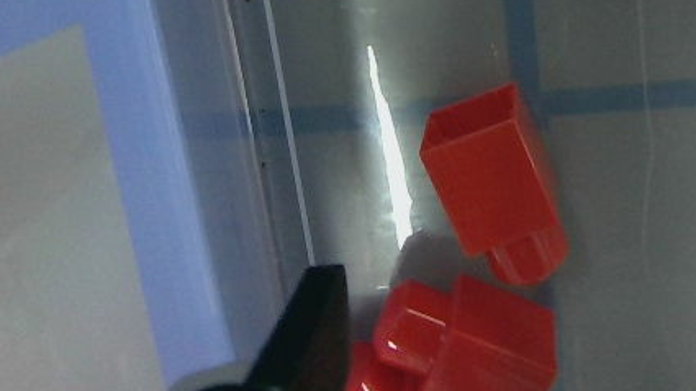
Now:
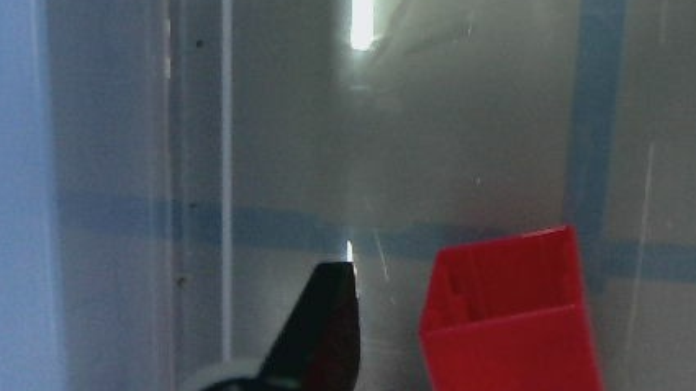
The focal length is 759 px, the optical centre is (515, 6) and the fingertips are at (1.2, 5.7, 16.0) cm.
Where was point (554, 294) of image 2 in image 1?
[500, 117]
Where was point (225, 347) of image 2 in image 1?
[301, 207]
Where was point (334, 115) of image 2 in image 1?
[345, 33]
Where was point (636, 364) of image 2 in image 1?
[575, 171]
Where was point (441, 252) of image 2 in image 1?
[432, 113]
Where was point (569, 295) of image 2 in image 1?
[508, 115]
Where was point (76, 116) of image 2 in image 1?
[180, 60]
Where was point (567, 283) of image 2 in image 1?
[510, 112]
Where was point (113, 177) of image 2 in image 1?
[209, 100]
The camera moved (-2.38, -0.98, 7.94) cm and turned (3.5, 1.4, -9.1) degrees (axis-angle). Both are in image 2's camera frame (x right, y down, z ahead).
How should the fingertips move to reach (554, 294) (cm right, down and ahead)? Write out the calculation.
Same point in image 1: (500, 117)
Lens distortion: small
With the camera's turn undone = (500, 117) rotated by (-3.5, -1.4, 9.1) degrees = (460, 159)
Disparity in y = 159 − 294 = -135 px
Pixels from centre = 159 − 6 = 153 px
Depth = (focal length × move down − pixels from centre × move ahead) ÷ disparity = (759 × (-0.98) − 153 × 7.94) ÷ (-135) = (-743.82 − 1214.82) ÷ (-135) = -1958.64 ÷ (-135) = 14.5 cm
Right of the camera = (x − centre x) × depth ÷ focal length = (554 − 515) × 14.5 ÷ 759 = 0.7 cm
Down from the camera = (y − centre y) × depth ÷ focal length = (294 − 6) × 14.5 ÷ 759 = 5.5 cm
Offset = (right, down, depth) − fingertips = (0.7, 5.5, 14.5) − (1.2, 5.7, 16.0) = (-0.5, -0.2, -1.5) cm
Between the fingers? yes
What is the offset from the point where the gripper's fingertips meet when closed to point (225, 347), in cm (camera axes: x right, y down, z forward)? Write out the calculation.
Same point in image 1: (301, 207)
Lens distortion: small
With the camera's turn undone = (301, 207) rotated by (-3.5, -1.4, 9.1) degrees = (243, 220)
Disparity in y = 220 − 347 = -127 px
Pixels from centre = 220 − 6 = 214 px
Depth = (focal length × move down − pixels from centre × move ahead) ÷ disparity = (759 × (-0.98) − 214 × 7.94) ÷ (-127) = (-743.82 − 1699.16) ÷ (-127) = -2442.98 ÷ (-127) = 19.2 cm
Right of the camera = (x − centre x) × depth ÷ focal length = (225 − 515) × 19.2 ÷ 759 = -7.3 cm
Down from the camera = (y − centre y) × depth ÷ focal length = (347 − 6) × 19.2 ÷ 759 = 8.6 cm
Offset = (right, down, depth) − fingertips = (-7.3, 8.6, 19.2) − (1.2, 5.7, 16.0) = (-8.5, 2.9, 3.2) cm
Between the fingers? no
